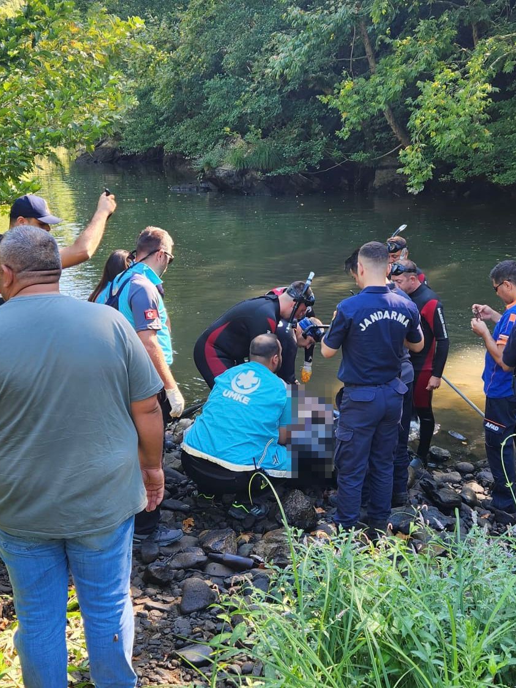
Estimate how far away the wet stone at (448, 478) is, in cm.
590.6
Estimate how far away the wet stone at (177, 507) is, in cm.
488.7
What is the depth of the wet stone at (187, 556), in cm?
411.3
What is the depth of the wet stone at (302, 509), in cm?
467.6
